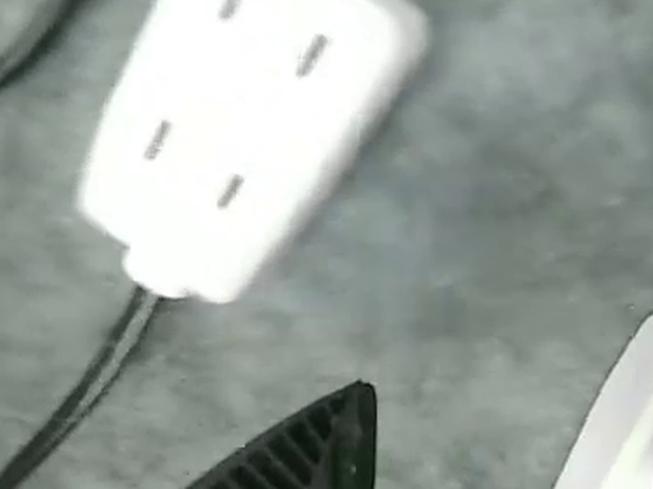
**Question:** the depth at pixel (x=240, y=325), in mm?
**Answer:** About 138 mm

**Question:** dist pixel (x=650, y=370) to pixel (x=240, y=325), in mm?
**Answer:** About 70 mm

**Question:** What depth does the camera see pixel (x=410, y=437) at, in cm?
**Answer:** About 14.1 cm

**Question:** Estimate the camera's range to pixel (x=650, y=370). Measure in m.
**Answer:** About 0.122 m

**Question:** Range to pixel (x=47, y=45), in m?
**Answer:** About 0.128 m

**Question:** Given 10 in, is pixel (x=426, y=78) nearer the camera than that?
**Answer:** Yes

